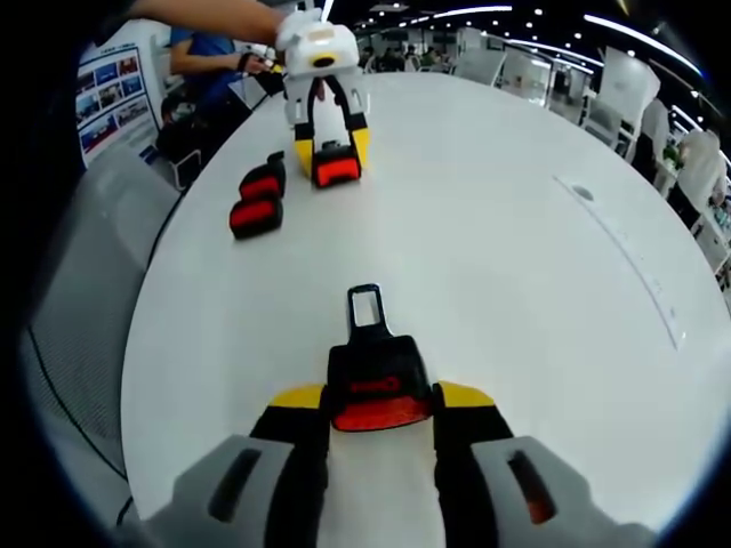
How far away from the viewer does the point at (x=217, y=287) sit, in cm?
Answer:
about 18.1 centimetres
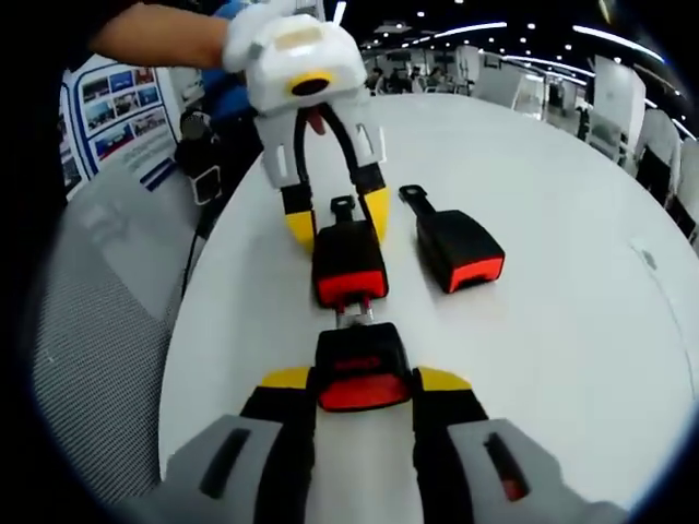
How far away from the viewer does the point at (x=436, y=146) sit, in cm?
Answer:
about 37.2 centimetres
